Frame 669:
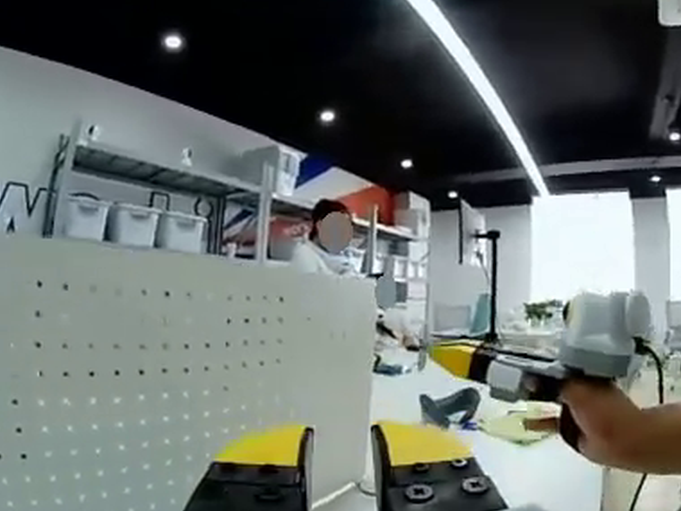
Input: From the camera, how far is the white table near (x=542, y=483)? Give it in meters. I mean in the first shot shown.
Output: Maybe 0.53 meters.
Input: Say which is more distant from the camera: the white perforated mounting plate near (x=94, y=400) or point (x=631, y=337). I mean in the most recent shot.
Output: I think the white perforated mounting plate near (x=94, y=400).
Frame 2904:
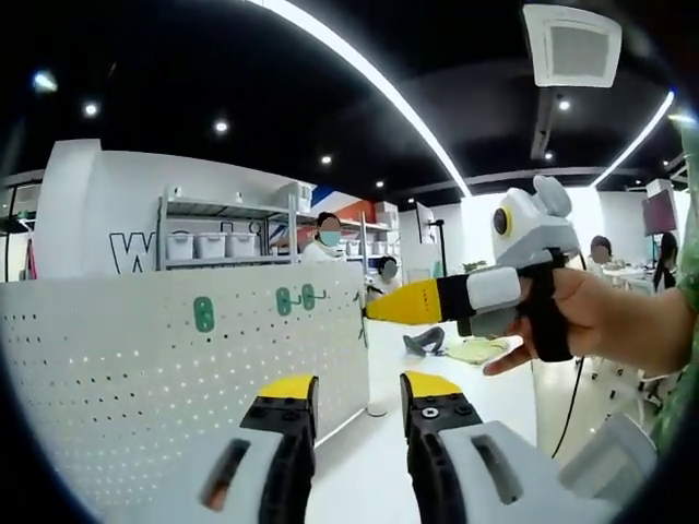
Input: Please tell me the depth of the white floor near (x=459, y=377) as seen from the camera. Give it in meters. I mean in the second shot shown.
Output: Roughly 0.60 meters from the viewpoint.
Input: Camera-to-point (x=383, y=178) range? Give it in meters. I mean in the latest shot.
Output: About 4.48 meters from the camera.
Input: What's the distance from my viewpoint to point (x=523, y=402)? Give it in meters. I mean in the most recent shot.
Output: That's 0.38 meters.
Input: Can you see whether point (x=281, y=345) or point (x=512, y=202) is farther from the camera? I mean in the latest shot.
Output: It would be point (x=281, y=345).
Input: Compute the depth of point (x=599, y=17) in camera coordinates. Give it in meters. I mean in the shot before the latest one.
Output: The camera is 1.79 meters from point (x=599, y=17).
